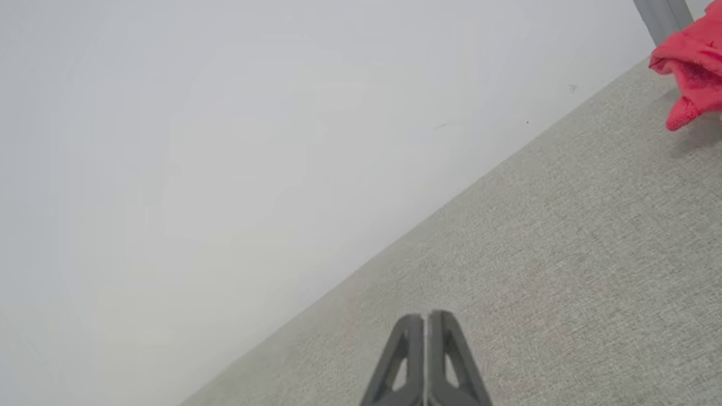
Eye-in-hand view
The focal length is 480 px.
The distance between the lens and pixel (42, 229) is 665 mm.
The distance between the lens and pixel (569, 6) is 548 mm.
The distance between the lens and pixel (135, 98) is 598 mm.
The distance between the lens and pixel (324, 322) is 450 mm.
